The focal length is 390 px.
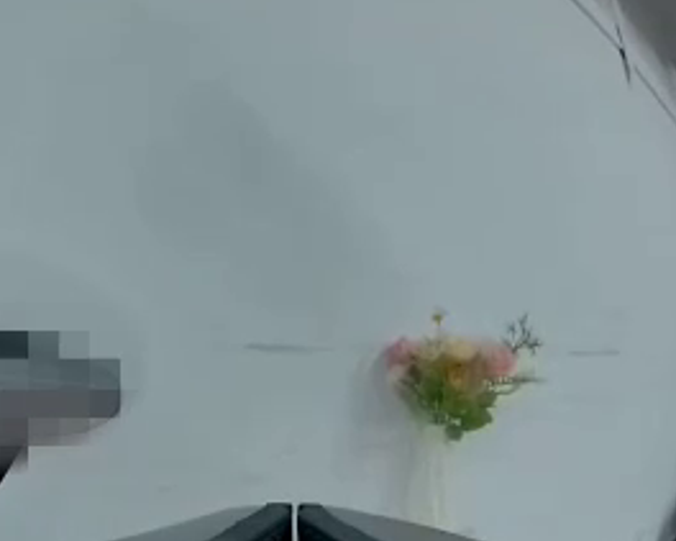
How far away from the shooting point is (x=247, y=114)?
46.4 centimetres

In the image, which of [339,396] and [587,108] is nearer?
[339,396]

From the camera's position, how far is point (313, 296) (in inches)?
19.11

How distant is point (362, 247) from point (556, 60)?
839 millimetres

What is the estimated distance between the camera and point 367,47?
57.4cm

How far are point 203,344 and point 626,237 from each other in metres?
1.17

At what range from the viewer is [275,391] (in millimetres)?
447

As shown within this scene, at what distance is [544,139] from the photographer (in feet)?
2.63

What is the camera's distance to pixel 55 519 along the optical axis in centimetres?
30.1

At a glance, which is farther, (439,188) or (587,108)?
(587,108)

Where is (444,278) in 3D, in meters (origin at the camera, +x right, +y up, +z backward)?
(0.168, -0.011, -0.602)

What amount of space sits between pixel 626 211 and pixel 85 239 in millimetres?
1310

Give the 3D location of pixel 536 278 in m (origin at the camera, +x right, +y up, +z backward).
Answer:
(0.398, -0.011, -0.735)

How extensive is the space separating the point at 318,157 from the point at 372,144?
0.10 metres

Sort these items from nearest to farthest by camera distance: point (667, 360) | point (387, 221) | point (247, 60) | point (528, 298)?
point (247, 60) → point (387, 221) → point (528, 298) → point (667, 360)

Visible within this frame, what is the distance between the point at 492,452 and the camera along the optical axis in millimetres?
637

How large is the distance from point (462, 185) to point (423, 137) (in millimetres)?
106

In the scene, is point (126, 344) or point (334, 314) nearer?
point (126, 344)

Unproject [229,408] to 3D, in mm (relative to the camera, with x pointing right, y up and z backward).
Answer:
(-125, -159, -416)

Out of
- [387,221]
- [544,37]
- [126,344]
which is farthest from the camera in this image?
[544,37]

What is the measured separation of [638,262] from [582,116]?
485 millimetres

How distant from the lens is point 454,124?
65.3cm

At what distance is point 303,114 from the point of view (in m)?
0.50
